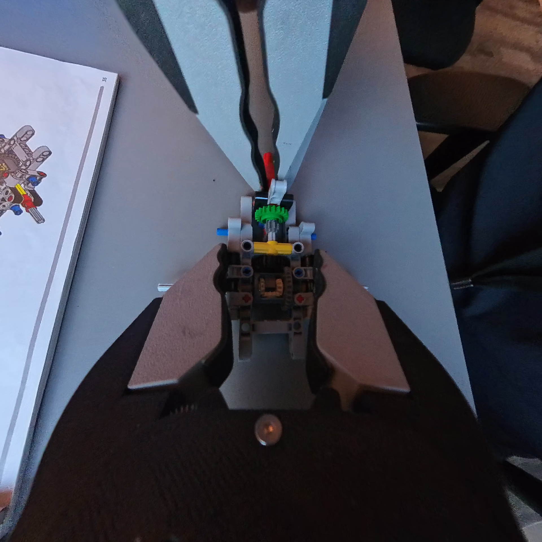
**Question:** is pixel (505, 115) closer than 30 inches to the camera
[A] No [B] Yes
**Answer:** [B] Yes

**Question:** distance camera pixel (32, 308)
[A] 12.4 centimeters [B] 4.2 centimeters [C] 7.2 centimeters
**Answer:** [A] 12.4 centimeters

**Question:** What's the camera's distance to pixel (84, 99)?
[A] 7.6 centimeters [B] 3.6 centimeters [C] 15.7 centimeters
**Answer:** [C] 15.7 centimeters

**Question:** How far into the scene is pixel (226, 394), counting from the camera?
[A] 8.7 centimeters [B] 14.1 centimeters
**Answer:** [B] 14.1 centimeters

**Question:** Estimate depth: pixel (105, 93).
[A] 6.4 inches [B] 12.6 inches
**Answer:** [A] 6.4 inches

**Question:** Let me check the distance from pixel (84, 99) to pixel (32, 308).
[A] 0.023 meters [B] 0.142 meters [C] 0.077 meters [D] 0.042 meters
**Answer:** [B] 0.142 meters

